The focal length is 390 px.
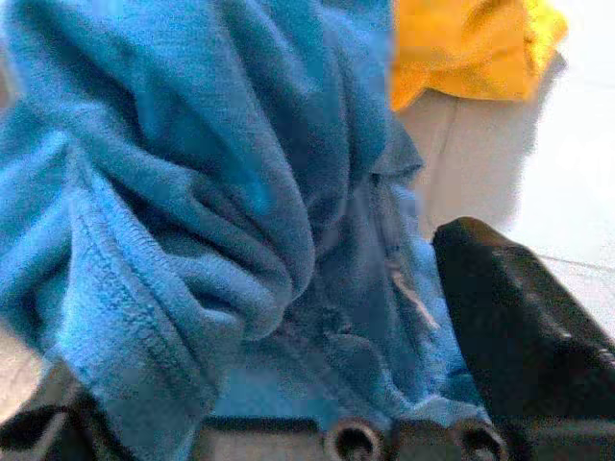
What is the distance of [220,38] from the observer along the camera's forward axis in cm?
6.6

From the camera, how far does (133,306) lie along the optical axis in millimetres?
61

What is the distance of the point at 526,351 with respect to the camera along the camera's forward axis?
0.211 ft

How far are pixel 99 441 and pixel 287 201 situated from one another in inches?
2.01

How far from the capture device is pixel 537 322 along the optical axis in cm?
6.3

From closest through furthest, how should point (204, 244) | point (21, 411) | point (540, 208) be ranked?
point (21, 411) < point (204, 244) < point (540, 208)

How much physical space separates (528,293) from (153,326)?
6.2 cm

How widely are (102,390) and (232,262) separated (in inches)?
1.17

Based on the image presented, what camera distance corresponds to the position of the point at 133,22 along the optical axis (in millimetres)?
63

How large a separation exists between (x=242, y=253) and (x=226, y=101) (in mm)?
29

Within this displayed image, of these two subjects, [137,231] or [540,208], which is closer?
[137,231]

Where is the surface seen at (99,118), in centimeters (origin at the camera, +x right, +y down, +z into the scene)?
(-3.5, -1.8, 6.6)

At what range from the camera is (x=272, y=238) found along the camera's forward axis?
0.279 ft

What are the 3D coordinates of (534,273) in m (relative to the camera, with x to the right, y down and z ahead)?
(0.039, 0.008, 0.066)

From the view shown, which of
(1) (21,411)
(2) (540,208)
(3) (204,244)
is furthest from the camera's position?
(2) (540,208)

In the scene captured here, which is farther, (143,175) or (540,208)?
(540,208)

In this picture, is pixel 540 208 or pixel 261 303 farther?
pixel 540 208

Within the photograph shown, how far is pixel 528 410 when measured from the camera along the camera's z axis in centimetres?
6.5

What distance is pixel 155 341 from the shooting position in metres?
0.062

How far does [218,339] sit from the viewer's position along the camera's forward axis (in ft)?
0.214

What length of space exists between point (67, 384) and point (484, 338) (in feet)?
0.230

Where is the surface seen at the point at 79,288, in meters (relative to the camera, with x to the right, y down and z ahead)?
(-0.035, 0.010, 0.061)
